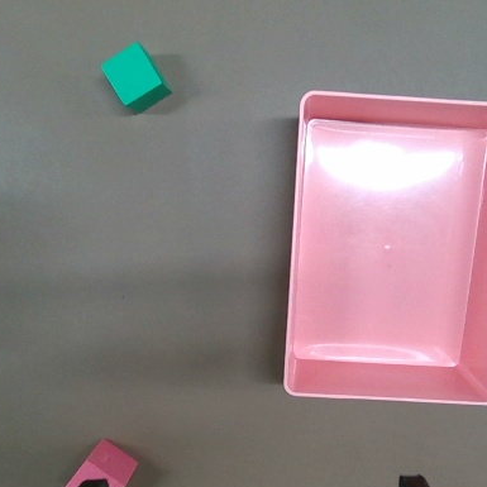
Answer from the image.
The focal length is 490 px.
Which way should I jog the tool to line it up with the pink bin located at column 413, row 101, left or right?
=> right
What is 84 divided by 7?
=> Twelve
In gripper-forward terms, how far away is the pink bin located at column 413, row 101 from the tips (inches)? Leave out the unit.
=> 13.5
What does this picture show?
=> A green block, a pinkish-red block and an empty pink plastic container sit on a plain grey surface, with dark gripper tips at the bottom edge.
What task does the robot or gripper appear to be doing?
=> Probably putting blocks into a container
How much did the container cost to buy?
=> The photo can't tell us its price.
